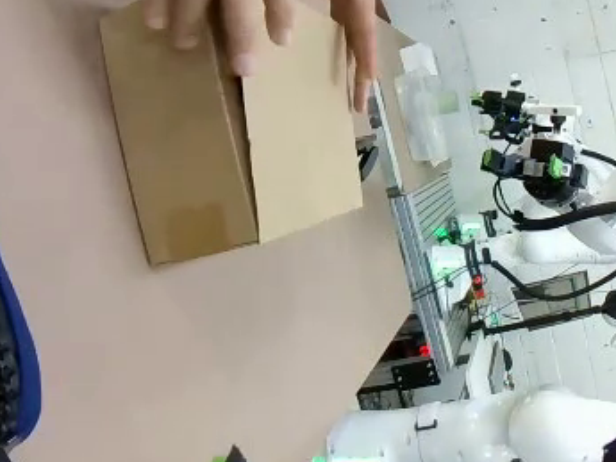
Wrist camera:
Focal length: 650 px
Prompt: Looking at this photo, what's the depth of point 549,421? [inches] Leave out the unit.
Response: 32.4

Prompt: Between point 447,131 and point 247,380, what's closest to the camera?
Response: point 247,380

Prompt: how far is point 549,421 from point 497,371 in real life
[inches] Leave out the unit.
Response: 67.7

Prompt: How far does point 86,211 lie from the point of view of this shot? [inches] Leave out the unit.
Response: 15.3

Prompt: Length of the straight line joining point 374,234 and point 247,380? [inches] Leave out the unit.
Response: 18.1

